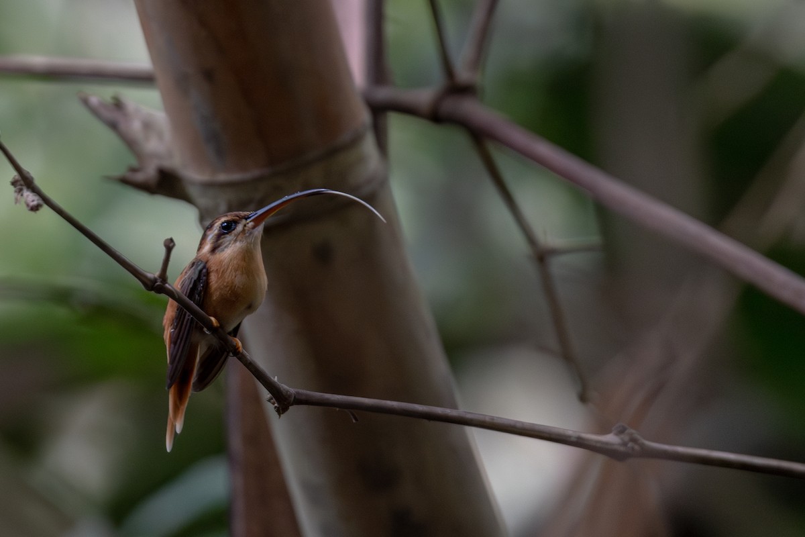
> Please report the distance between the lens and the diagonal branch located at column 516, row 216.
Options: 83.3 centimeters | 45.8 centimeters
45.8 centimeters
> what is distance of the hummingbird to the camera
Options: 114.6 centimeters | 61.6 centimeters | 33.1 centimeters
33.1 centimeters
> Measure how far the diagonal branch located at column 516, row 216 and the hummingbird located at column 221, row 299 are from each other.
Options: 16.1 centimeters | 22.9 centimeters
16.1 centimeters
